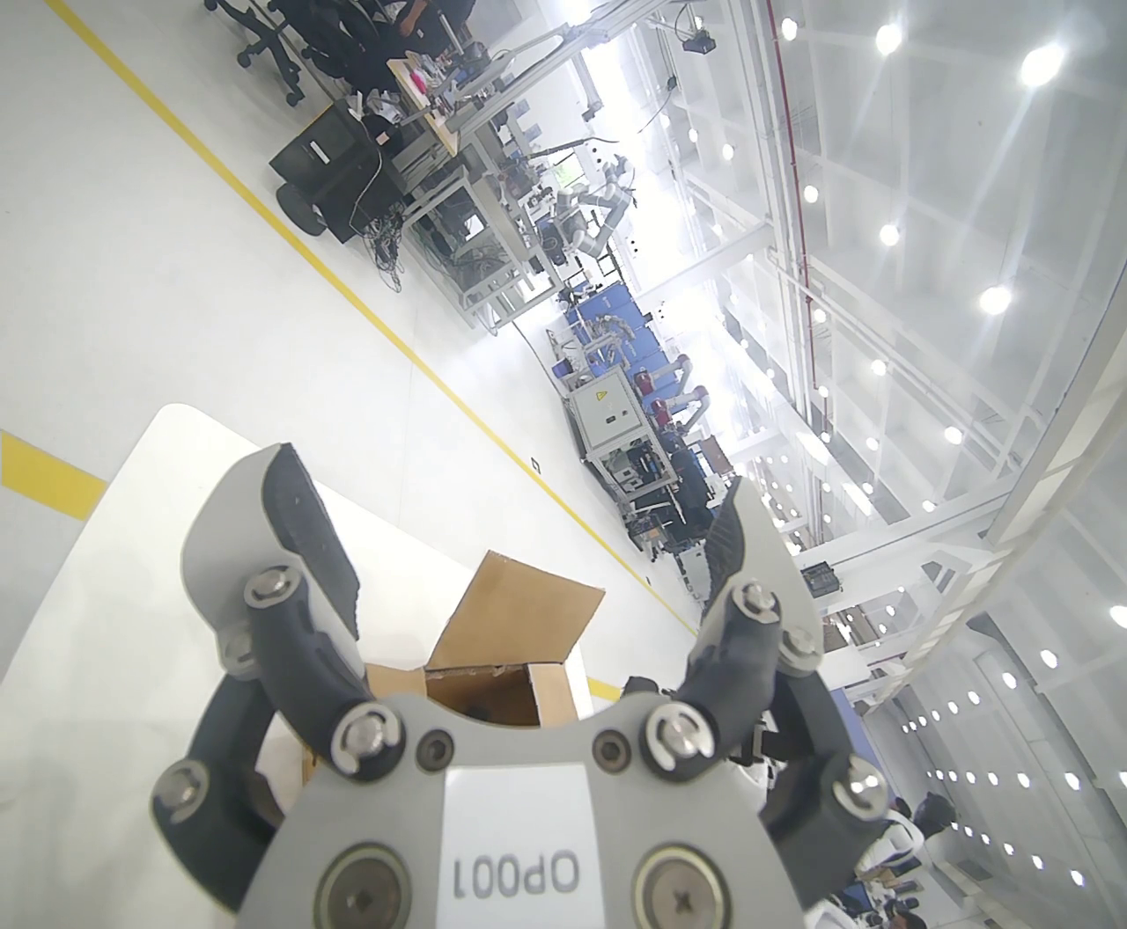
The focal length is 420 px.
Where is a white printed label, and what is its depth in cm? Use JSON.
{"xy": [518, 859], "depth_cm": 4.9}
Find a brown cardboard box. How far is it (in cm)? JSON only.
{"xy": [495, 666], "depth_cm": 47.6}
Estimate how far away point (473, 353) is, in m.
3.342
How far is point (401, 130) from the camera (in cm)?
240.9
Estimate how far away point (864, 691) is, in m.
6.538
